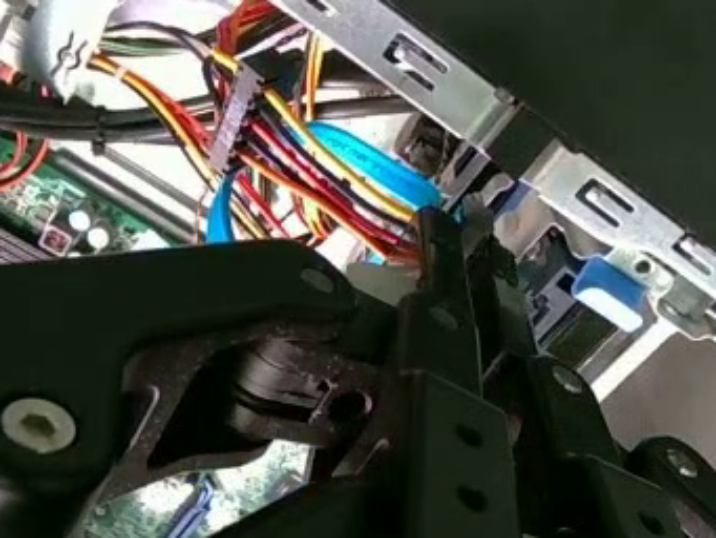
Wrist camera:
Compare the depth of the spot at x=702, y=108 and the spot at x=683, y=461. Which is farther?
Answer:
The spot at x=702, y=108
Compare the depth of the spot at x=670, y=270 and the spot at x=500, y=375. Which is farther?
Answer:
The spot at x=670, y=270
Compare the depth of the spot at x=490, y=467 and the spot at x=412, y=164. Which is farther?
Answer:
The spot at x=412, y=164
distance camera the spot at x=513, y=76
Answer:
Approx. 15.3 cm
